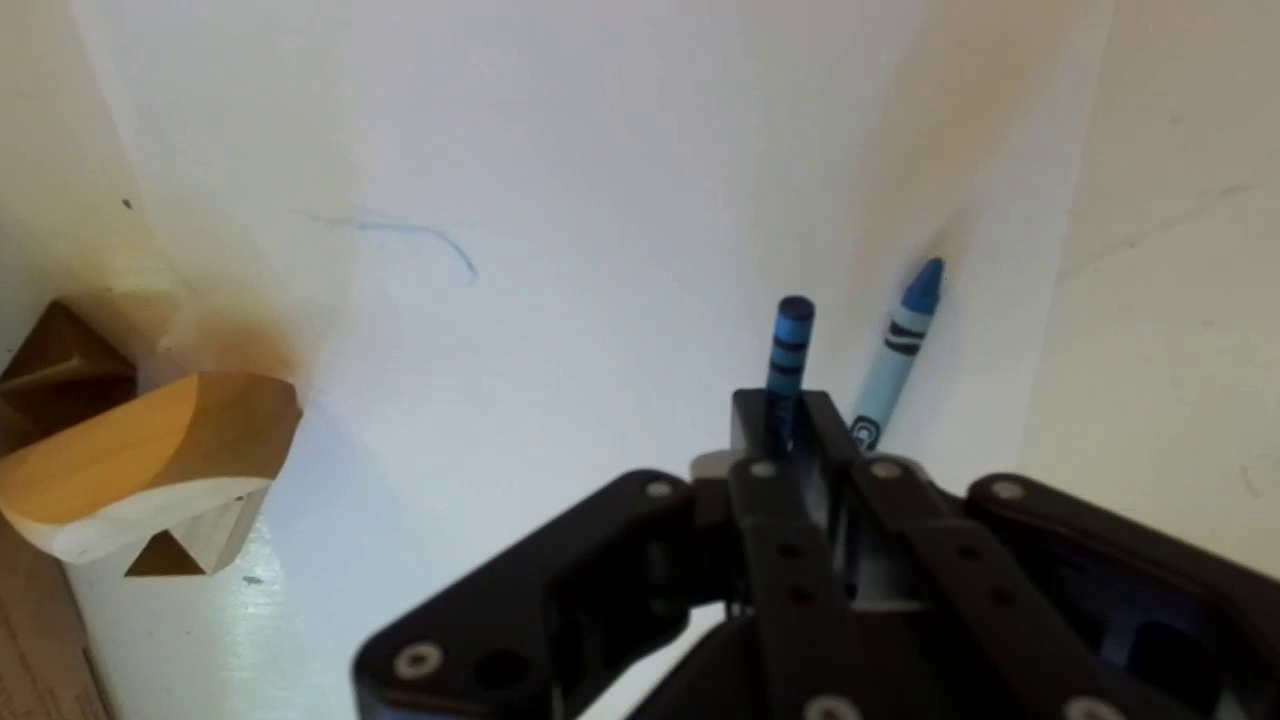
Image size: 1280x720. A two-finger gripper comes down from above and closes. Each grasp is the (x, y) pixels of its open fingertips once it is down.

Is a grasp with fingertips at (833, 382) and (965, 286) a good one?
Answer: No

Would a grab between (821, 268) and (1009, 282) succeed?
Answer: Yes

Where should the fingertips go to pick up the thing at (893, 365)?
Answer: [[820, 322], [972, 349]]

